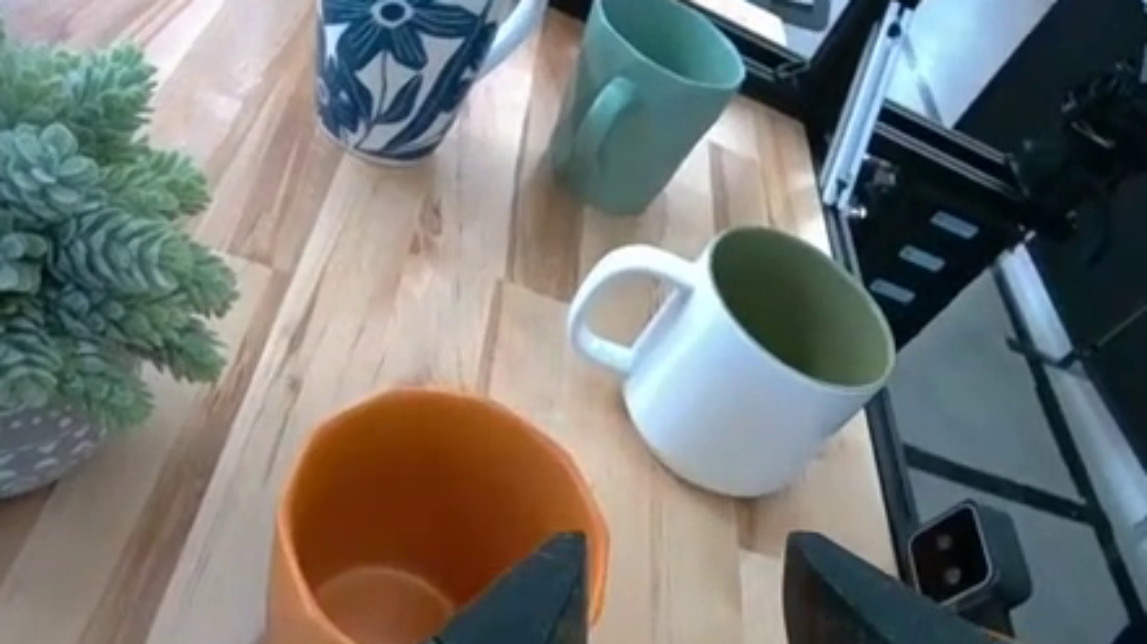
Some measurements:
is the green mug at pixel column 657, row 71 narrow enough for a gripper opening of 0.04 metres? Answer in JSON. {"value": false}
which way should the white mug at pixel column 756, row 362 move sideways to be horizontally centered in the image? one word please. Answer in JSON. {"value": "left"}
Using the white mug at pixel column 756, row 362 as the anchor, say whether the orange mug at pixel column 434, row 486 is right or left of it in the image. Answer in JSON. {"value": "left"}
